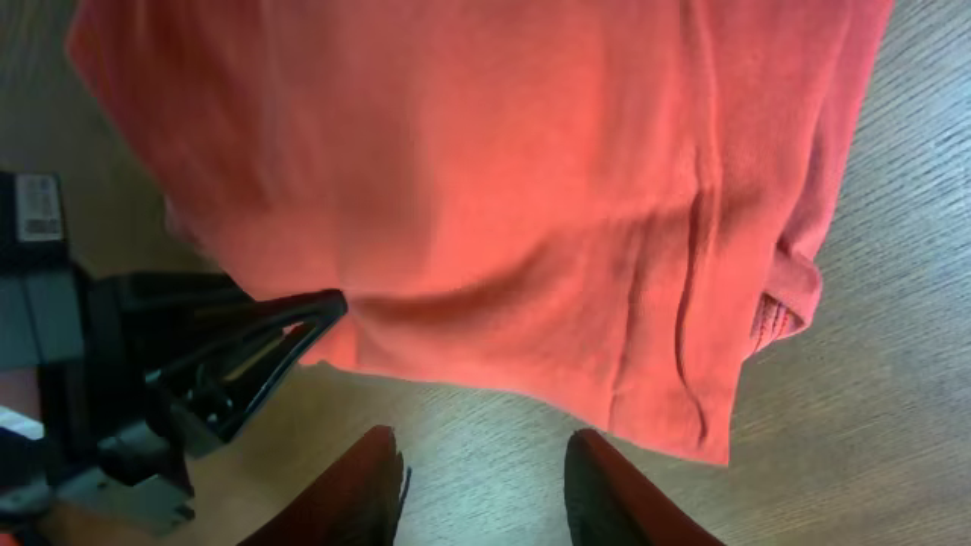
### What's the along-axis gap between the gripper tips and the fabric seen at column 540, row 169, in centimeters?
11.3 centimeters

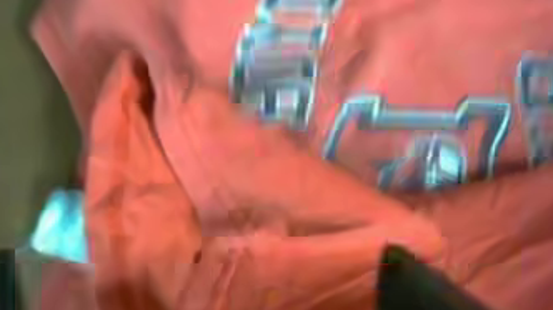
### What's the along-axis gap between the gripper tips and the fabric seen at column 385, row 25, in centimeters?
21.2 centimeters

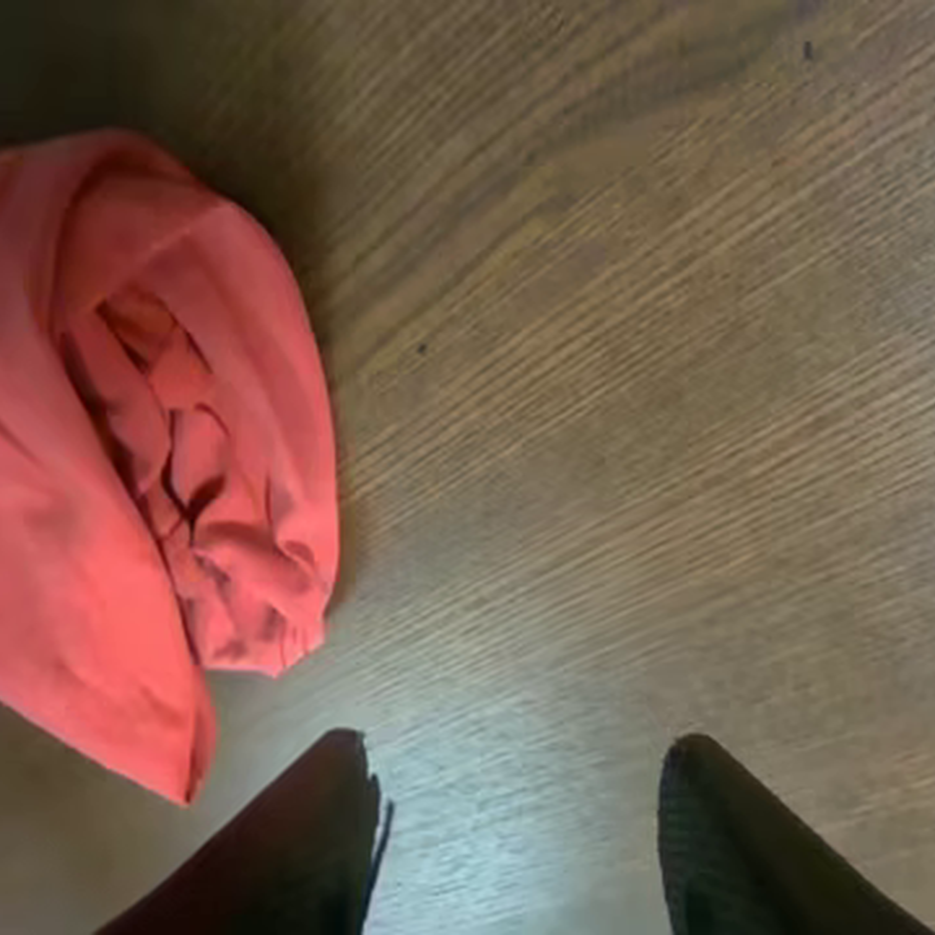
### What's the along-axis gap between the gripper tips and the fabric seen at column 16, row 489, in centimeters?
11.6 centimeters

